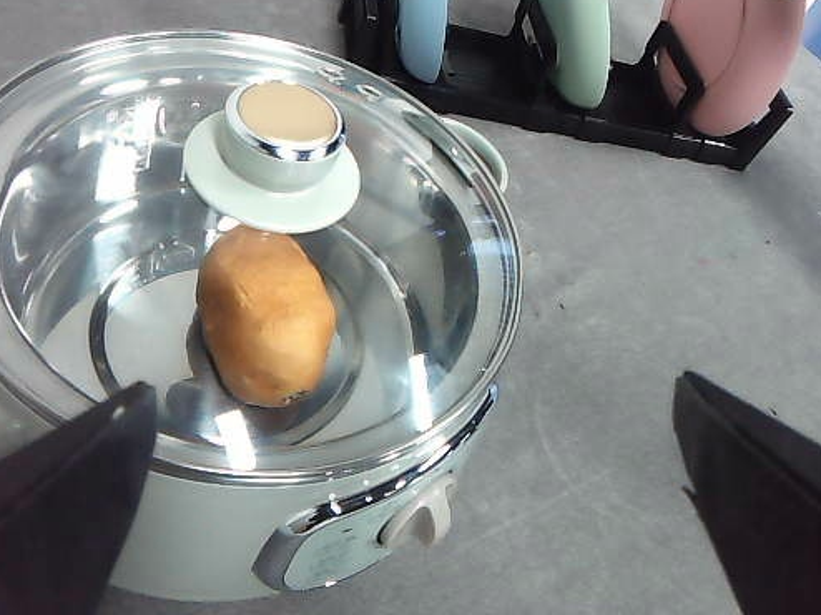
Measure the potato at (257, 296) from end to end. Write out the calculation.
Actual span ≈ 8.5 cm
Opposite edges: (229, 232), (301, 397)
Span in pixels = √((301 − 229)² + (397 − 232)²) = 180 px
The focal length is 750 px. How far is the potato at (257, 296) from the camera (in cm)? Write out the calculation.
Depth = focal length × actual span ÷ span in pixels = 750 × 8.5 ÷ 180 = 35.4 cm
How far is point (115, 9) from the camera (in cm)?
61.2
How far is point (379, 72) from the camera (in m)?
0.635
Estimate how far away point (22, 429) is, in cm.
25.3
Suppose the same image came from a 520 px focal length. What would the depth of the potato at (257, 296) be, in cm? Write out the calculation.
Depth = focal length × actual span ÷ span in pixels = 520 × 8.5 ÷ 180 = 24.6 cm
